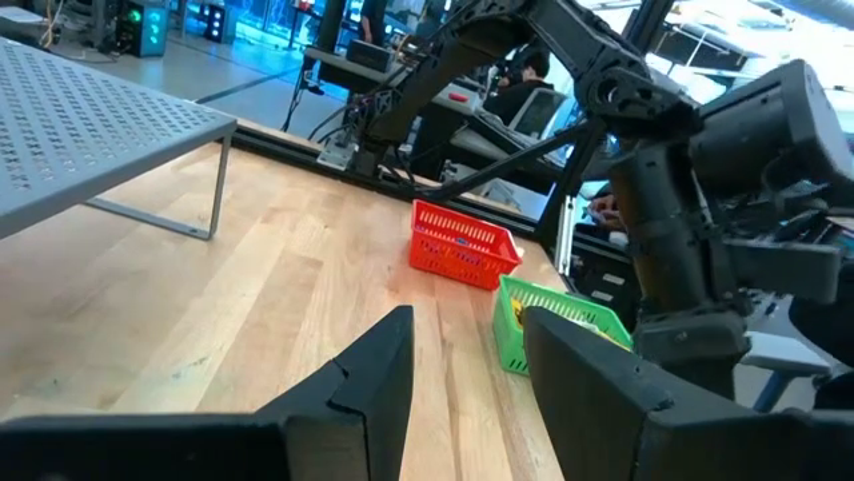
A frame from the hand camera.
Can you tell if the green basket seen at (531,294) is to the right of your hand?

Yes

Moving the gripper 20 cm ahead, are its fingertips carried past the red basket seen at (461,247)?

No

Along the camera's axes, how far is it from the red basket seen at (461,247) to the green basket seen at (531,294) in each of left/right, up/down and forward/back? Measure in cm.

Right by 8.0 cm / down by 5.5 cm / back by 4.4 cm

